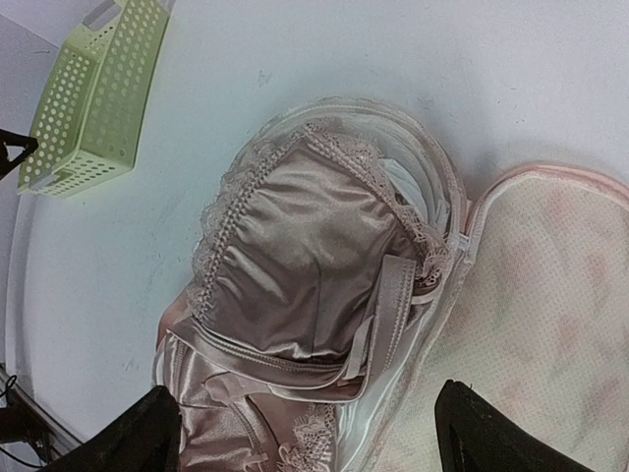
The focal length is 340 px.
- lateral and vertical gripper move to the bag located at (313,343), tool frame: 2 mm right; 43 mm down
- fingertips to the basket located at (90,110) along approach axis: 268 mm
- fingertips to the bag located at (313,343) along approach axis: 73 mm
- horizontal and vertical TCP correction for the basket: 237 mm left; 80 mm up
